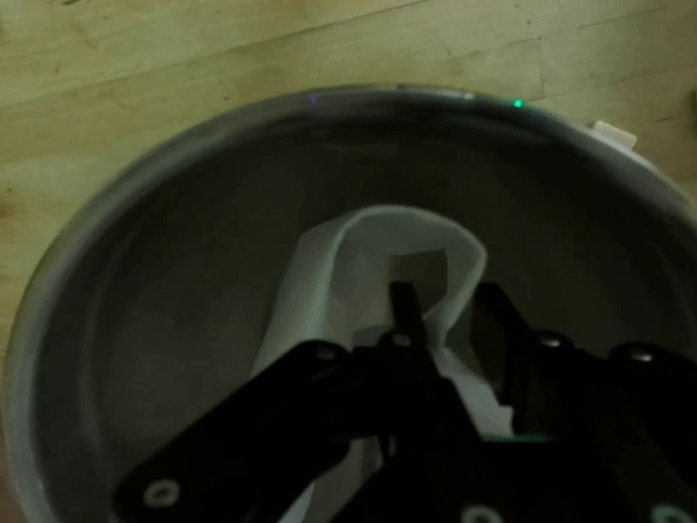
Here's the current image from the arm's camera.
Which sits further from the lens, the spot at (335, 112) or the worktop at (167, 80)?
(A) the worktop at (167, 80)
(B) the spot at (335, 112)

(A)

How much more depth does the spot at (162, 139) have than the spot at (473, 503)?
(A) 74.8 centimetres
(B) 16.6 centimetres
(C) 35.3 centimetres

(B)

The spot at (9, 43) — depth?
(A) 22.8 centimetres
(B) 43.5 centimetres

(A)

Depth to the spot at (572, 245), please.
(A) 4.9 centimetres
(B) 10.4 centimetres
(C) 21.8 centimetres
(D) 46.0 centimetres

(C)

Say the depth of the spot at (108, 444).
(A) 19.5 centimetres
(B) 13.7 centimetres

(A)

